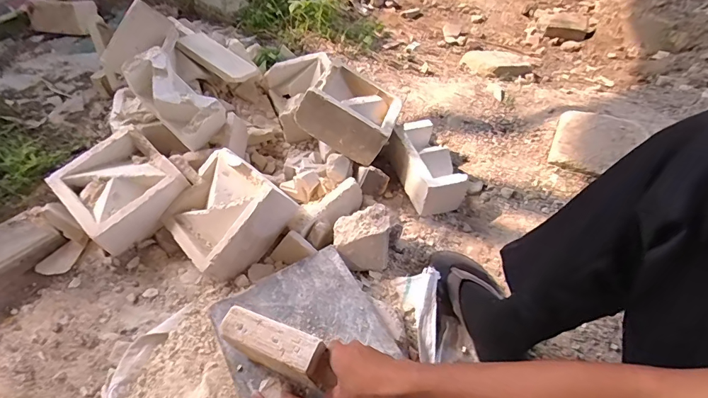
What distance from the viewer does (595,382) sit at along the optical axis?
0.345 m

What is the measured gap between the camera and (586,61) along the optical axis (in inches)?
67.15

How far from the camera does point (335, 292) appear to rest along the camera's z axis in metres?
0.701

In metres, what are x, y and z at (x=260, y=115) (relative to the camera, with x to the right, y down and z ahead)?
(-0.248, -0.224, 1.082)

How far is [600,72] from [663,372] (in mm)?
1626

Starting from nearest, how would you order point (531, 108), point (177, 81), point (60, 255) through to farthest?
point (60, 255)
point (177, 81)
point (531, 108)

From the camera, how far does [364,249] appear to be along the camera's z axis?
2.516ft

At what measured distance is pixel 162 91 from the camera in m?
0.837

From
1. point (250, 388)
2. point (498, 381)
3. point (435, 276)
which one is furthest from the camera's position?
point (435, 276)

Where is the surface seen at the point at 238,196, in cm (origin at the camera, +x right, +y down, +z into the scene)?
(-22.7, -0.5, 79.5)

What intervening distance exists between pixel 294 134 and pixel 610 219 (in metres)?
0.776

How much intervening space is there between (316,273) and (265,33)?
36.48 inches

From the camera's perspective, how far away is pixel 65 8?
1313mm

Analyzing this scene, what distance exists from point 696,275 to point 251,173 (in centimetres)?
68.1

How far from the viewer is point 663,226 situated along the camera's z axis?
36.3cm

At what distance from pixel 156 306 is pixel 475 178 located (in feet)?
2.360

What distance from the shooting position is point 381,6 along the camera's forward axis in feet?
6.558

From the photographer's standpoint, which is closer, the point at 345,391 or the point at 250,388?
the point at 345,391

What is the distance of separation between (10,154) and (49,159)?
0.093 m

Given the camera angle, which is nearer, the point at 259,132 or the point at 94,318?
the point at 94,318

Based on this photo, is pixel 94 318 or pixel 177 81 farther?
pixel 177 81

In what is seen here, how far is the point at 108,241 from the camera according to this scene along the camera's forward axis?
759mm

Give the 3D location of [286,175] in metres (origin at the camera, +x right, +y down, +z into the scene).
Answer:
(-0.155, -0.053, 0.928)
